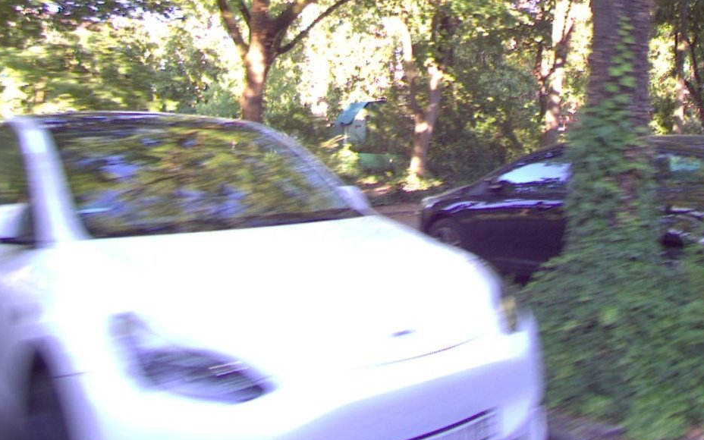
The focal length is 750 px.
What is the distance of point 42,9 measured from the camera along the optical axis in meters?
12.2

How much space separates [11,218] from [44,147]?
1.12 ft

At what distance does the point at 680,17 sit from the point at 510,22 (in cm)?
1091

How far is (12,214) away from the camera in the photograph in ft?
11.7

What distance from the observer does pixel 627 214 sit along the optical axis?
455 cm

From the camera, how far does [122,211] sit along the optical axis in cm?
534

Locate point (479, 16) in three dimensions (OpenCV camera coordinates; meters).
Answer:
(2.93, -4.51, 16.86)

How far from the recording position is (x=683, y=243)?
231 inches

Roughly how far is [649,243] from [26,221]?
4.70m

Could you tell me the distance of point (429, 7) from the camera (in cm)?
1918

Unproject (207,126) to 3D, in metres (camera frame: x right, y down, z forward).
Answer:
(-0.78, -0.49, 4.07)

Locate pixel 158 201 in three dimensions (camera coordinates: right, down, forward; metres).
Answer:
(-1.20, -0.12, 4.75)

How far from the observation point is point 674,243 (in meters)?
5.87

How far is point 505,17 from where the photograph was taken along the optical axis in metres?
15.0

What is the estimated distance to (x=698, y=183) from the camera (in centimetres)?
579
